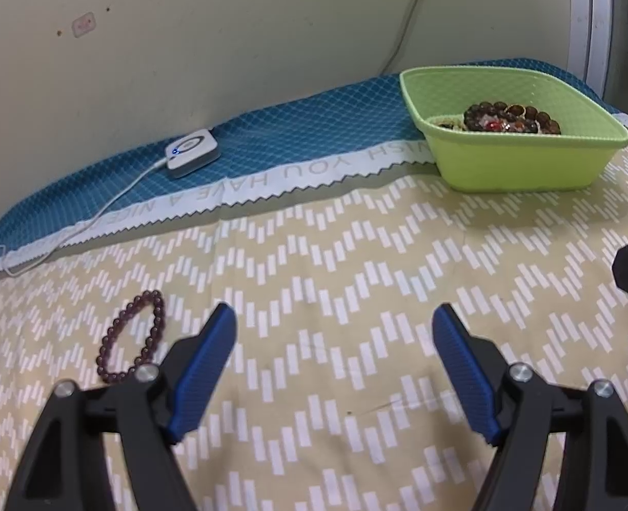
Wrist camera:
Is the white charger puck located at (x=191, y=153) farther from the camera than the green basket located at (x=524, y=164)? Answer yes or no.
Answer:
Yes.
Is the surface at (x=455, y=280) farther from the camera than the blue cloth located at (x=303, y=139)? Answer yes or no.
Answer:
No.
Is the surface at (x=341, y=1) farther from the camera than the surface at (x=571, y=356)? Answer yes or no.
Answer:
Yes.
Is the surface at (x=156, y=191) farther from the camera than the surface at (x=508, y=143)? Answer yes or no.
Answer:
Yes.
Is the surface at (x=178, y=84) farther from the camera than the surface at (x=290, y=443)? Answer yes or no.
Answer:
Yes.
